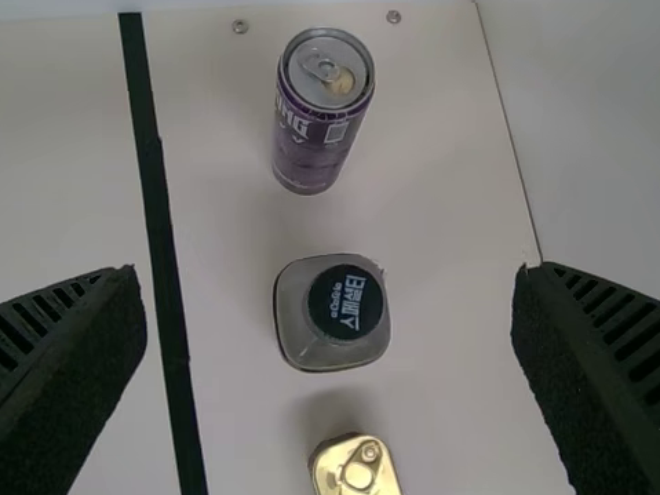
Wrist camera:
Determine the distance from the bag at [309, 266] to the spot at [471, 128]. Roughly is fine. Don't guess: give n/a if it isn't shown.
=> n/a
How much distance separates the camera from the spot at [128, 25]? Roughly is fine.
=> About 46 cm.
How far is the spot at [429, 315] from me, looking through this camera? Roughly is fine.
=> About 44 cm.
